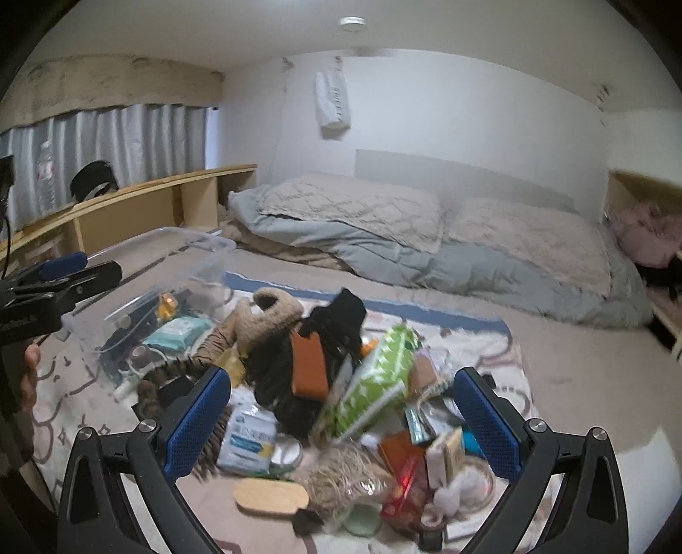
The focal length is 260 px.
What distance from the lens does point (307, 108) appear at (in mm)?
1085

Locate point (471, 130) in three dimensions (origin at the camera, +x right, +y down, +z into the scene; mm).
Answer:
(591, -751, 942)

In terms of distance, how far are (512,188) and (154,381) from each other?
1438mm

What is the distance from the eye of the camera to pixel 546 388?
40.3cm

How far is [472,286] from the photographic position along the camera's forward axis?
2.459 ft

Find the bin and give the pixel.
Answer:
(171, 290)

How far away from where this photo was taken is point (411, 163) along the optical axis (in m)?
1.10

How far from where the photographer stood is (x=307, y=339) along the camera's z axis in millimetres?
379

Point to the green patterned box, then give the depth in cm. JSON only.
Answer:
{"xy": [374, 383], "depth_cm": 29.5}

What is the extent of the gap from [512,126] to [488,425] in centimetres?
136.2

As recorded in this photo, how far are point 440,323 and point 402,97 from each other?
1.05 meters

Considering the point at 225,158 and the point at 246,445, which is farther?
the point at 225,158

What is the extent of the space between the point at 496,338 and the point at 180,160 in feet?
5.02

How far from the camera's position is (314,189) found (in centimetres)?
94.8

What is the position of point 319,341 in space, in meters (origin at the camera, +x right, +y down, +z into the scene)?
(-0.037, 0.073, 0.388)

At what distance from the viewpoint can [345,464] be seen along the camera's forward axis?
0.24 m

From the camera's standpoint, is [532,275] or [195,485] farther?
[532,275]

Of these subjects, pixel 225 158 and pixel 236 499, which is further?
pixel 225 158

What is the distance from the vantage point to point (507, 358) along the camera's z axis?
0.46 m
